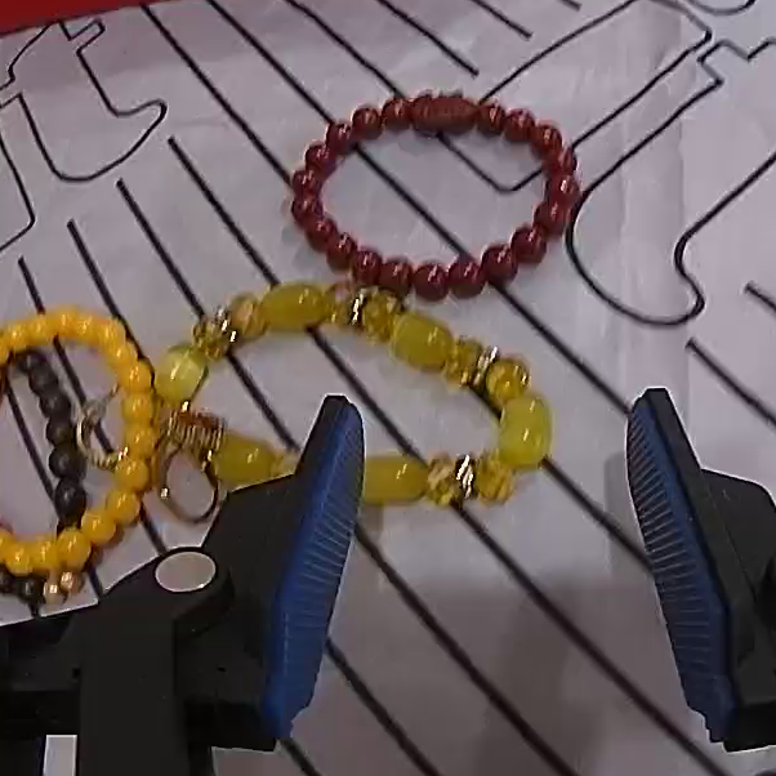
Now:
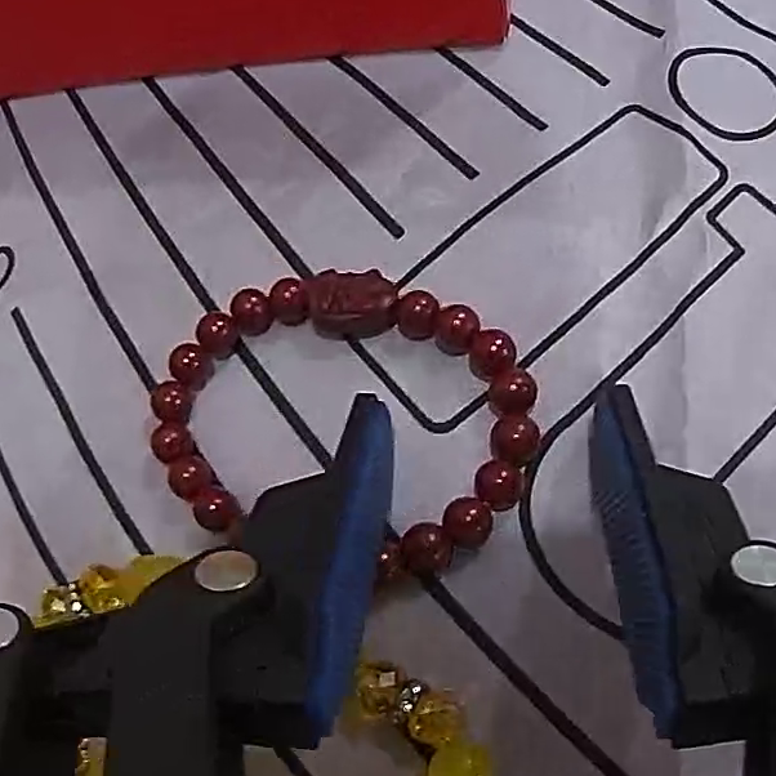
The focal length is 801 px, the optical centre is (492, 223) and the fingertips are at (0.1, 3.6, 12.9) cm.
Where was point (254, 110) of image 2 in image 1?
out of view
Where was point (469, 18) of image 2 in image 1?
out of view
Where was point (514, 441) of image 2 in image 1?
[561, 191]
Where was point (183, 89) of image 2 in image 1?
out of view
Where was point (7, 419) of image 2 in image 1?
[161, 214]
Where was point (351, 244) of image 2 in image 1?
[439, 80]
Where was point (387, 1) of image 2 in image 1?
out of view
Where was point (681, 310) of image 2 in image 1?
[678, 114]
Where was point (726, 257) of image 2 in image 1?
[710, 84]
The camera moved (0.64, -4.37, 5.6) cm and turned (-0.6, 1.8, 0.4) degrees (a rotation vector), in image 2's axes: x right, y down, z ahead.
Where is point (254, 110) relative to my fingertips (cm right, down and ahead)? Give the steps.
In image 1: out of view, so can't triangulate
Depth ≈ 17.5 cm
Right of the camera ≈ -5.4 cm
Down from the camera ≈ -2.6 cm
Offset = (right, down, depth) - fingertips = (-5.4, -2.6, 17.5) - (0.1, 3.6, 12.9) = (-5.5, -6.2, 4.6) cm
Between the fingers? no
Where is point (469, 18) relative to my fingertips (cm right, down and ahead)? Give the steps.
In image 1: out of view, so can't triangulate
Depth ≈ 17.0 cm
Right of the camera = (x - centre x) * depth / focal length = (469 - 492) * 17.0 / 801 = -0.5 cm
Down from the camera = (y - centre y) * depth / focal length = (18 - 223) * 17.0 / 801 = -4.4 cm
Offset = (right, down, depth) - fingertips = (-0.5, -4.4, 17.0) - (0.1, 3.6, 12.9) = (-0.6, -8.0, 4.1) cm
Between the fingers? no
